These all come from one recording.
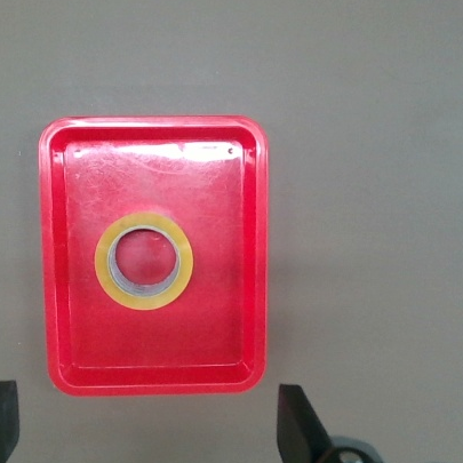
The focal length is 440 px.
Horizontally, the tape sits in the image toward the left.
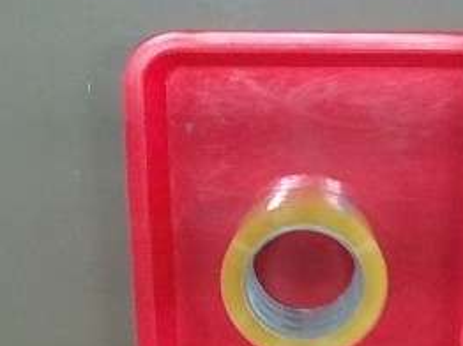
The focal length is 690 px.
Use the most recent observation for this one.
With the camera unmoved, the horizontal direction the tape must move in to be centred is left.
